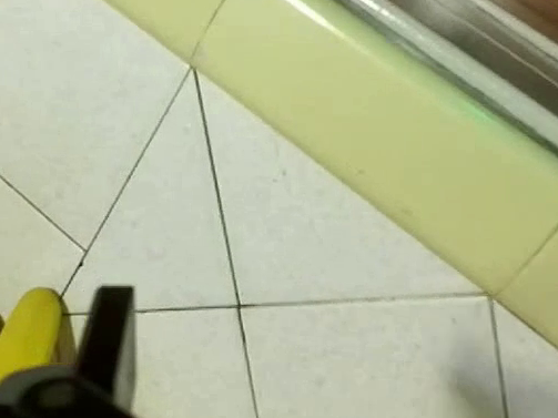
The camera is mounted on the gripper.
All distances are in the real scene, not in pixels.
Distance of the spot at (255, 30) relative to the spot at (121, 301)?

20.3 cm

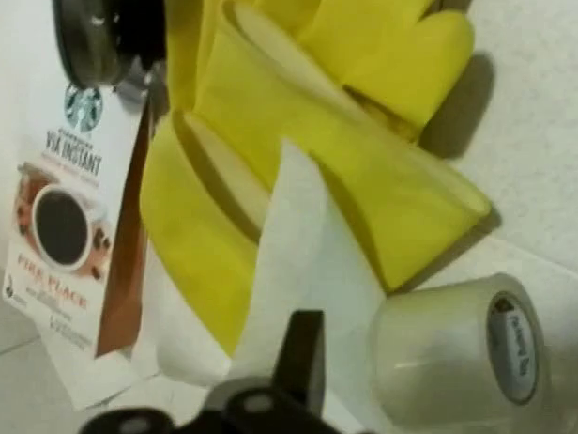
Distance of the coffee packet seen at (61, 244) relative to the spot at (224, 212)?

14.2 cm

